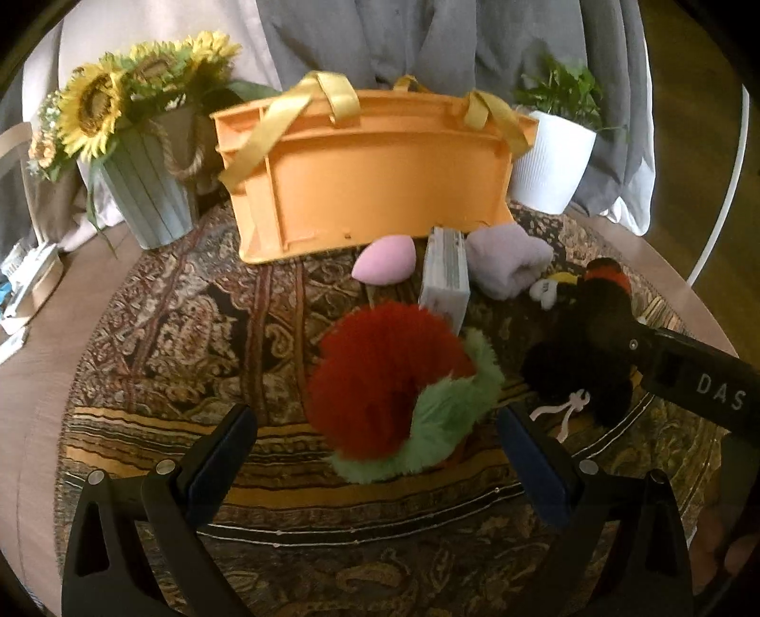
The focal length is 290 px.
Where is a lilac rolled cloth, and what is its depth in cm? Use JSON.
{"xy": [508, 261], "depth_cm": 19.8}
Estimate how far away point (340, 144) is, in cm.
19.2
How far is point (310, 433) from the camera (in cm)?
14.8
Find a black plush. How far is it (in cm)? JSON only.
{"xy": [580, 361], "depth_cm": 14.7}
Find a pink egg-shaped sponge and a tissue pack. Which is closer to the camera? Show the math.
Pink egg-shaped sponge: pixel (385, 266), depth ≈ 21.6 cm
Tissue pack: pixel (447, 275), depth ≈ 16.1 cm
Comparison: 16.1 < 21.6
Closer to the camera: tissue pack
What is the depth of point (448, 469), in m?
0.14
